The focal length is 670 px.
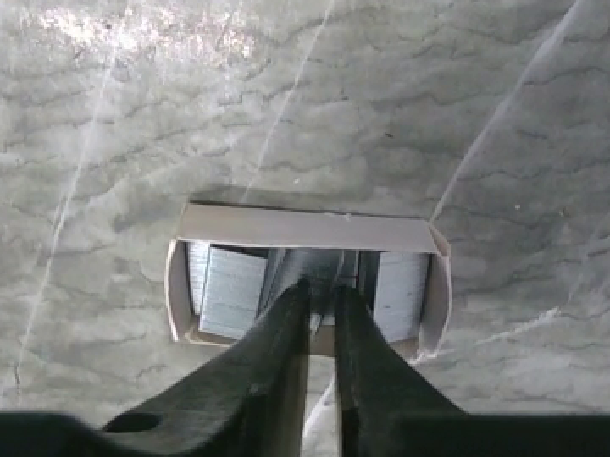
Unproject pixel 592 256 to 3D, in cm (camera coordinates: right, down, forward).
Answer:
(6.5, 0.6, 14.8)

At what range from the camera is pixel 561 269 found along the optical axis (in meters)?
0.150

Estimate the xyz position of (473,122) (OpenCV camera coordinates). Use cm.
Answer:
(3.4, -2.1, 13.3)

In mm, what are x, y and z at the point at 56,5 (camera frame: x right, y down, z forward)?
(-47, -43, 129)

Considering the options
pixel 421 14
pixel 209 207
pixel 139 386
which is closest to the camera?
pixel 421 14

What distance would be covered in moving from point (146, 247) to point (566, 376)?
0.110 m

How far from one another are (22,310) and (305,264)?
7.6cm

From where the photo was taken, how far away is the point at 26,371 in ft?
0.611

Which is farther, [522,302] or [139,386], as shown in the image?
[139,386]

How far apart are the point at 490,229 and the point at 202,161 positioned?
0.065m

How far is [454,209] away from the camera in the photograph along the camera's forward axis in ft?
0.474

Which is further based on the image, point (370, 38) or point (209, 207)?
point (209, 207)

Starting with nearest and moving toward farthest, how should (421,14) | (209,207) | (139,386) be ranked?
(421,14)
(209,207)
(139,386)

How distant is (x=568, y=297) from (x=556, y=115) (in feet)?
0.155

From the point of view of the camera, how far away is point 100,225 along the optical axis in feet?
0.513

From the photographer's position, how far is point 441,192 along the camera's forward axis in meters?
0.142

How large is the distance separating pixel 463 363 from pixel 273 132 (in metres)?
0.078

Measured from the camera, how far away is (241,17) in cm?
12.6

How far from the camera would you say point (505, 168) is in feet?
0.452

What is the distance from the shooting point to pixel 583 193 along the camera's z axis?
0.139 meters

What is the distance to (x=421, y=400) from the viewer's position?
0.083 meters

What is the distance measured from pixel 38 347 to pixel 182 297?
0.162 feet

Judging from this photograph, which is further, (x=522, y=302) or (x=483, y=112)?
(x=522, y=302)
